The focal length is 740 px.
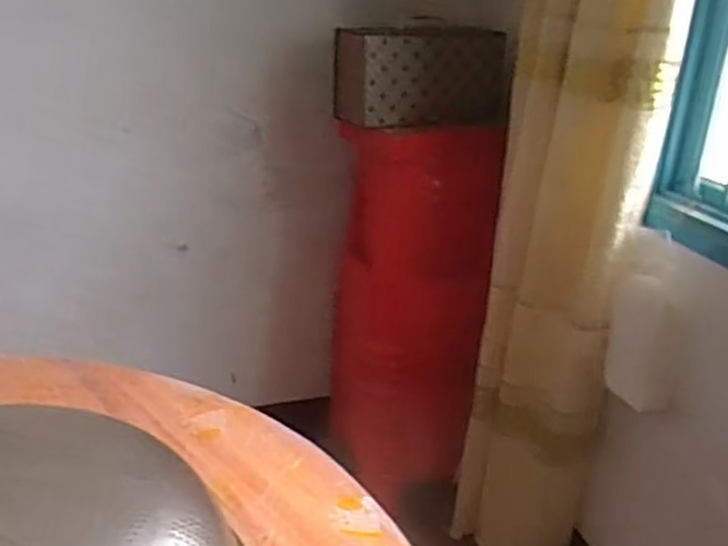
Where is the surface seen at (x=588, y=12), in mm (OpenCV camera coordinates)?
(413, -480, 1358)

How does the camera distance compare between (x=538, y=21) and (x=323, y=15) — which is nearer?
(x=538, y=21)

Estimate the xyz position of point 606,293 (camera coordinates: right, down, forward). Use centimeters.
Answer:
(48.5, 4.1, 148.0)

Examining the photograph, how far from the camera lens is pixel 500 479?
5.820ft

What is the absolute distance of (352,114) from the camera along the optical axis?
170.4cm

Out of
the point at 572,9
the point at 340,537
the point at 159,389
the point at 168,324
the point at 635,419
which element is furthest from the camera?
the point at 168,324

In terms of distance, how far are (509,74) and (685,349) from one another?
75.1 centimetres

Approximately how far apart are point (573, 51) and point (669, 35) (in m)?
0.177

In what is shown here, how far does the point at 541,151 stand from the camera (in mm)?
1503

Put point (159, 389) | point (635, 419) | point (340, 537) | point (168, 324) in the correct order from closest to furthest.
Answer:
point (340, 537)
point (159, 389)
point (635, 419)
point (168, 324)

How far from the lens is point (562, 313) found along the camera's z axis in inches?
61.39

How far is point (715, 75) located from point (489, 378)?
809mm

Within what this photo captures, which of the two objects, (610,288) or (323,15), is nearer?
(610,288)

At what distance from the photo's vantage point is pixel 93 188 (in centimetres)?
192.0

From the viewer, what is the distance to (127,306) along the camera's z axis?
6.482ft

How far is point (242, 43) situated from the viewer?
192.8cm

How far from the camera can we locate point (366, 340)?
187.1 cm

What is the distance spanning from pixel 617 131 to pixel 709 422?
0.565m

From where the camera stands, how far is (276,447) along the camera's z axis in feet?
3.693

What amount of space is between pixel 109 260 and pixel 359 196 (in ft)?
2.224

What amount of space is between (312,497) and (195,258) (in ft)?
3.702

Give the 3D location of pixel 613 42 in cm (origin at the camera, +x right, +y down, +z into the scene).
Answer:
(45.6, -42.2, 134.6)

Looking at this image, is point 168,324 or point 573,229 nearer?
point 573,229
